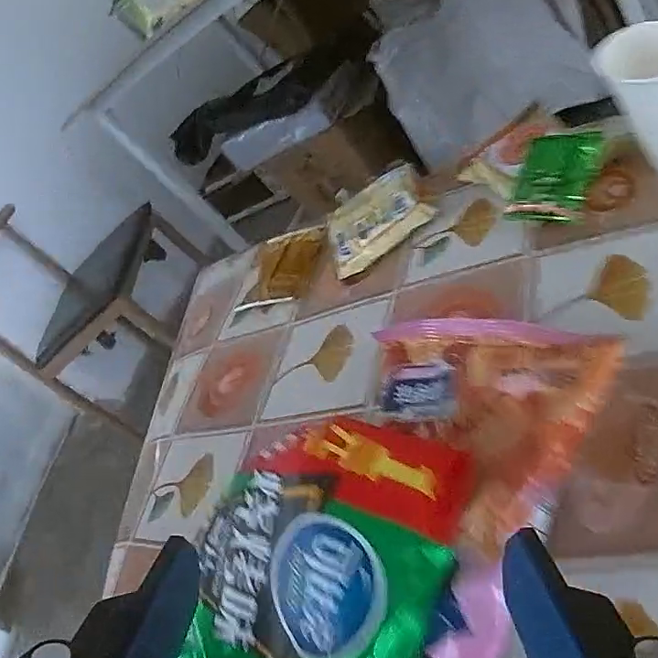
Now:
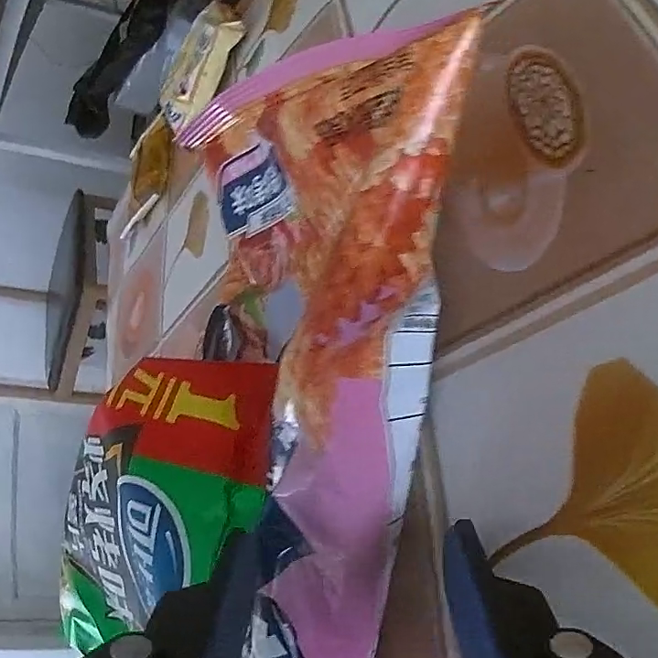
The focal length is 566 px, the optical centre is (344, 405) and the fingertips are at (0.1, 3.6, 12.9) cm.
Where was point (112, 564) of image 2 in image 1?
[249, 587]
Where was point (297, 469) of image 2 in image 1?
[471, 572]
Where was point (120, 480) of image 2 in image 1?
[307, 517]
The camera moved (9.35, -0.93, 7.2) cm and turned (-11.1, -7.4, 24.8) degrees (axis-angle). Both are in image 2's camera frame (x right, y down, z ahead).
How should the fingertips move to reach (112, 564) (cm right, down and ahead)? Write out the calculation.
Same point in image 1: (249, 587)
Lens distortion: too large to triangulate
Depth ~ 16.5 cm
Right of the camera ~ -7.4 cm
Down from the camera ~ 5.1 cm
Offset = (right, down, depth) - fingertips = (-7.4, 5.1, 16.5) - (0.1, 3.6, 12.9) = (-7.5, 1.5, 3.6) cm
Would the fingertips close on that exact spot? no
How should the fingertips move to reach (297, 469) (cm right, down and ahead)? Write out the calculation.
Same point in image 1: (471, 572)
Lens distortion: small
With the camera's turn undone = (471, 572) rotated by (11.1, 7.4, -24.8) degrees = (581, 381)
Parallax in x = 581 - 297 = 284 px
Pixels from centre = 581 - 344 = 237 px
Depth = (focal length * move right - pixels from centre * move ahead) / parallax = (566 * 9.35 - 237 * 7.2) / 284 = (5292.1 - 1706.4) / 284 = 3585.7 / 284 = 12.6 cm
Right of the camera = (x - centre x) * depth / focal length = (297 - 344) * 12.6 / 566 = -1.0 cm
Down from the camera = (y - centre y) * depth / focal length = (469 - 405) * 12.6 / 566 = 1.4 cm
Offset = (right, down, depth) - fingertips = (-1.0, 1.4, 12.6) - (0.1, 3.6, 12.9) = (-1.1, -2.2, -0.3) cm
Would the fingertips close on that exact spot? no
